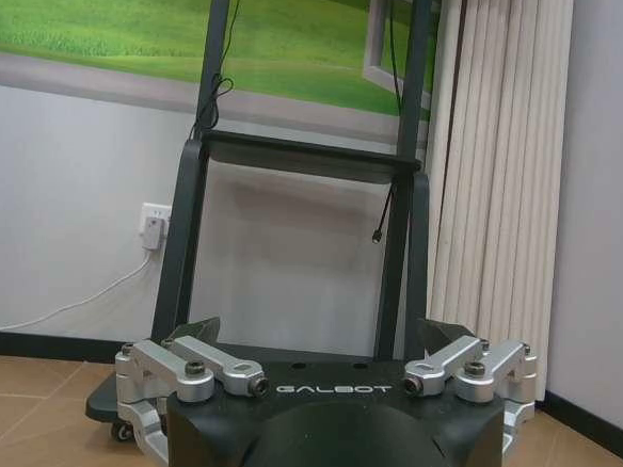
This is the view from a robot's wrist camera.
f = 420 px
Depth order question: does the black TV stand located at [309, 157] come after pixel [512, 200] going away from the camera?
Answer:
no
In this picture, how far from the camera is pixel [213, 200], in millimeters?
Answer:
around 1141 millimeters
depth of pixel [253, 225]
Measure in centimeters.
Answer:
around 116.1 centimeters
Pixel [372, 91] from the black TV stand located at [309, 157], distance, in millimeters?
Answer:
around 428 millimeters
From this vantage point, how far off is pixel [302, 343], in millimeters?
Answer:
around 1186 millimeters
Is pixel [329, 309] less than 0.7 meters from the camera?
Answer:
no
